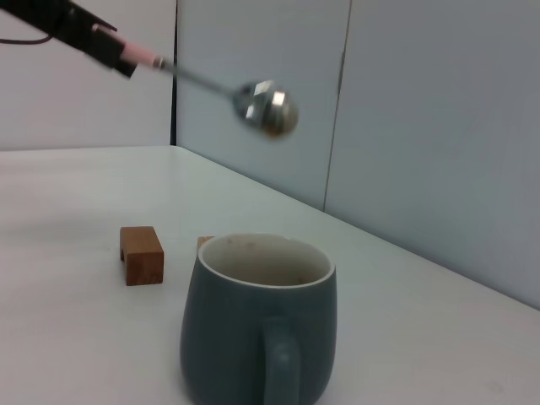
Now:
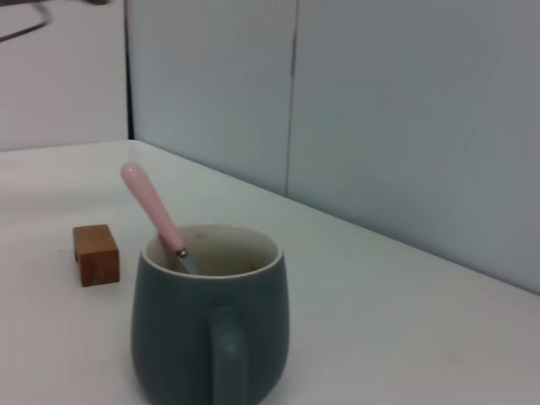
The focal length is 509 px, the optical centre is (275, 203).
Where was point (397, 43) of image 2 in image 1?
[451, 66]
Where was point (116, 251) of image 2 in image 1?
[161, 253]
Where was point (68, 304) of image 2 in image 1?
[114, 302]
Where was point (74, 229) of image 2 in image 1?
[121, 229]
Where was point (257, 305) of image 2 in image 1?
[309, 317]
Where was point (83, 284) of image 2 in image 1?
[128, 284]
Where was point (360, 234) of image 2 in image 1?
[400, 255]
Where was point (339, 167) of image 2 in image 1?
[382, 186]
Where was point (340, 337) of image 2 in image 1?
[381, 357]
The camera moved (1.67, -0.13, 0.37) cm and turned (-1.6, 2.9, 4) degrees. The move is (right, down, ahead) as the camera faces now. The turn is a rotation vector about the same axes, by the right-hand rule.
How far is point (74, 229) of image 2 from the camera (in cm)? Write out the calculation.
Match in image 1: (121, 229)
Lens distortion: small
With the camera's turn undone = (121, 229) rotated by (1.6, -2.9, -4) degrees = (94, 227)
Parallax in x = 94 − 74 = 20 px
Pixels from centre = 94 − 275 = -181 px
Depth = (focal length × move right − pixels from centre × move ahead) / parallax = (509 × 1.67 − (-181) × 0.37) / 20 = (850.03 − (-66.97)) / 20 = 917 / 20 = 45.9 cm
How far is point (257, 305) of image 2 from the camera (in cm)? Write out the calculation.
Match in image 1: (309, 317)
Lens distortion: small
With the camera's turn undone = (309, 317) rotated by (1.6, -2.9, -4) degrees = (290, 300)
Parallax in x = 290 − 257 = 33 px
Pixels from centre = 290 − 275 = 15 px
Depth = (focal length × move right − pixels from centre × move ahead) / parallax = (509 × 1.67 − 15 × 0.37) / 33 = (850.03 − 5.55) / 33 = 844.48 / 33 = 25.6 cm
